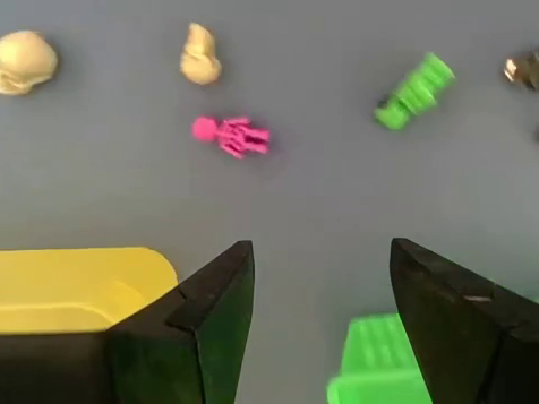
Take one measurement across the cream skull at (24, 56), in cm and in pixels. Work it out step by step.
Actual size ≈ 2.7 cm
Endpoints: (24, 31), (24, 93)
Size in pixels = 93 − 31 = 62 px
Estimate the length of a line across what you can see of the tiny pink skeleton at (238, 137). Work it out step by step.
Actual size ≈ 3.4 cm
Endpoints: (195, 137), (268, 137)
Size in pixels = 268 − 195 = 73 px
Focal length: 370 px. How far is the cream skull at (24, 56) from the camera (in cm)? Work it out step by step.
Distance = focal length × actual size / size in pixels = 370 × 2.7 / 62 = 16.1 cm
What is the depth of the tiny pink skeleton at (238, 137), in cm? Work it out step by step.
Distance = focal length × actual size / size in pixels = 370 × 3.4 / 73 = 17.2 cm
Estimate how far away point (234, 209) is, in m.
0.190
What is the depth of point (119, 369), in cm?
3.7
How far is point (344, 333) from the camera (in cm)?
20.5
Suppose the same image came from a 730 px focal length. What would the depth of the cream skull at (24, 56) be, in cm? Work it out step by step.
Distance = focal length × actual size / size in pixels = 730 × 2.7 / 62 = 31.8 cm
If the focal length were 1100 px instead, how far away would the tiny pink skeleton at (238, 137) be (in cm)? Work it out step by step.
Distance = focal length × actual size / size in pixels = 1100 × 3.4 / 73 = 51.2 cm
